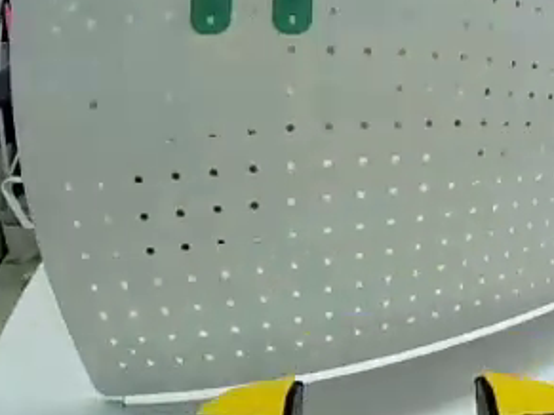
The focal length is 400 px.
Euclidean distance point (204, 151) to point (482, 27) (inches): 8.7
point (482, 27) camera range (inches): 9.9
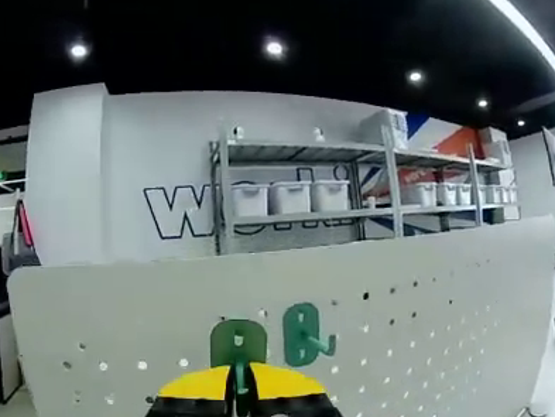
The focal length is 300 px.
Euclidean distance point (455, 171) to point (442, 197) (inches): 45.0
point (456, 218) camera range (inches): 136.4
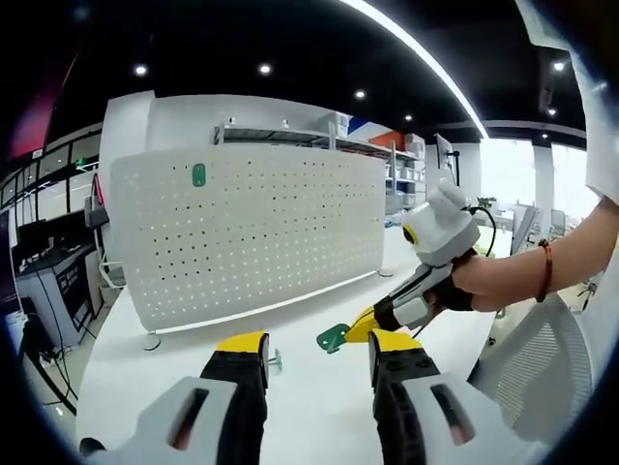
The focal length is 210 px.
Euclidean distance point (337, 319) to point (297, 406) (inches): 9.0
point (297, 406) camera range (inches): 8.1
